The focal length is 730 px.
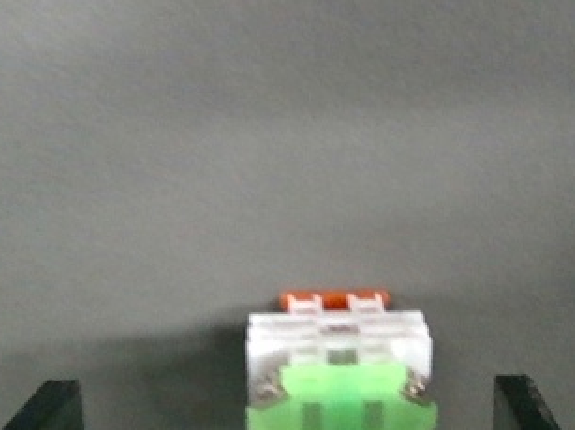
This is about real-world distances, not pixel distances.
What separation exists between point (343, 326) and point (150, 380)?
5.1 centimetres

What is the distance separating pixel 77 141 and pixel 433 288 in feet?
0.277

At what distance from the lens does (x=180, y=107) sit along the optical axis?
0.149 m

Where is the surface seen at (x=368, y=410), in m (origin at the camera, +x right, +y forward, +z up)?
(0.016, 0.145, -0.038)

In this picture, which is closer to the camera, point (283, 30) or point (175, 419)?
point (283, 30)

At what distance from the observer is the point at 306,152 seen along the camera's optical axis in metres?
0.153

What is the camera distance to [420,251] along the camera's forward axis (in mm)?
163

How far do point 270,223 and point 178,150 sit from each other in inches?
1.00

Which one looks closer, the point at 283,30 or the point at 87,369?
the point at 283,30

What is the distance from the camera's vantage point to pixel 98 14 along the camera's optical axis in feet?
0.464

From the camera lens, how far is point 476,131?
0.151 meters

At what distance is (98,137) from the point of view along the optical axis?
0.152 metres

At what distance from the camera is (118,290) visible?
0.545ft

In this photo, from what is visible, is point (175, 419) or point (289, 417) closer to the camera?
point (289, 417)

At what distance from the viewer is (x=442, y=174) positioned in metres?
0.155

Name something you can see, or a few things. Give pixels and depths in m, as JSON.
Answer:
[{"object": "green-marked grey switch", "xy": [336, 415], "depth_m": 0.146}]

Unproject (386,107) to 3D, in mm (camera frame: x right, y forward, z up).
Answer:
(21, 149, 23)

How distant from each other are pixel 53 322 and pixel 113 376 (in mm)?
19
